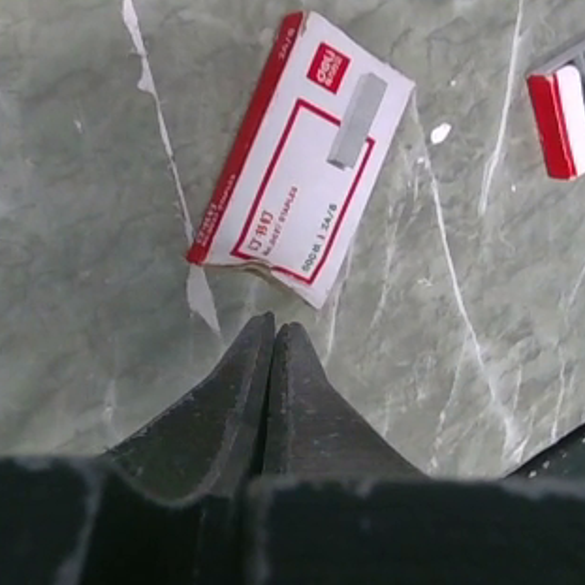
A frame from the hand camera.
**Quick question, how long is the red-and-white staple box sleeve? (in millimetres)**
62

**How much jaw opening does the red-and-white staple box sleeve require? (in millimetres)**
39

**depth from camera for the red-and-white staple box sleeve
(in millimetres)**
187

